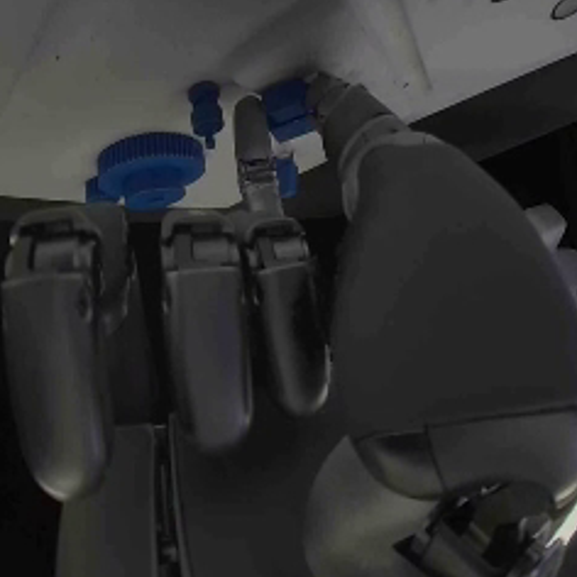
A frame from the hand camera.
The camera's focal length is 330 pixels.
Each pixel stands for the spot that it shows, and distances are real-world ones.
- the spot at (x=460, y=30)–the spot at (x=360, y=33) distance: 49 millimeters
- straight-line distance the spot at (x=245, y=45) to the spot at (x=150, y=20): 36 millimeters
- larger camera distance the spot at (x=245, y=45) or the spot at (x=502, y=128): the spot at (x=502, y=128)
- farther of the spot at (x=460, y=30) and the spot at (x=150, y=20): the spot at (x=460, y=30)
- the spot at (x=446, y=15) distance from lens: 94 millimeters
